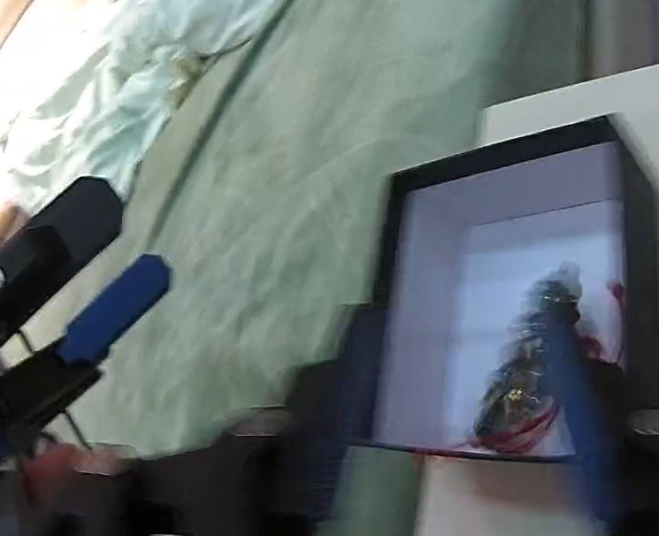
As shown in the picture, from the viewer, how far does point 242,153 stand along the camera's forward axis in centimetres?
49.5

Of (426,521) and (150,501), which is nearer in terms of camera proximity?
(150,501)

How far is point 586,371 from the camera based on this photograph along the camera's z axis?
0.280 ft

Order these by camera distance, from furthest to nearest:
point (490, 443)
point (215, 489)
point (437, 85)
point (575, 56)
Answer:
point (575, 56) → point (437, 85) → point (490, 443) → point (215, 489)

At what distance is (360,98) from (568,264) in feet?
0.73

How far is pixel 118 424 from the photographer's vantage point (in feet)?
1.70

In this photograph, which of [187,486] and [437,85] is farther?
[437,85]

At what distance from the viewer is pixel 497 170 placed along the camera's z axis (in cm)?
20.3

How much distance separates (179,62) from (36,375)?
64.7 centimetres

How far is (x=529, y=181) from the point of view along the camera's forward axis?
0.674 ft

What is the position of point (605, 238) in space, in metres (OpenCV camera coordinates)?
(0.112, -0.010, 0.202)

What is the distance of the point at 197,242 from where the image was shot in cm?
49.7

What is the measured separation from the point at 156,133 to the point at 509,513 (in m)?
0.73

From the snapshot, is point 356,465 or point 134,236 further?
point 134,236

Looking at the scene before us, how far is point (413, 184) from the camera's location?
0.23 meters

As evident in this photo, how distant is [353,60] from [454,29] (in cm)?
10.4

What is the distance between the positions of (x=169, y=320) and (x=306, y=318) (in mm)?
200

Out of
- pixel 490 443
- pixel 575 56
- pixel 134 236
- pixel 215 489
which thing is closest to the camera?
pixel 215 489

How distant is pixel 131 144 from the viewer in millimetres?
817

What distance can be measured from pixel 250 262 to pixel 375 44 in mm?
194

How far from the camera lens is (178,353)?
17.54 inches

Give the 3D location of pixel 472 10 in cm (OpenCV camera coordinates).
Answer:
(9.4, -17.6, 33.4)

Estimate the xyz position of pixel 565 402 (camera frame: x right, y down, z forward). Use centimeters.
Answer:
(3.8, 2.4, 8.4)
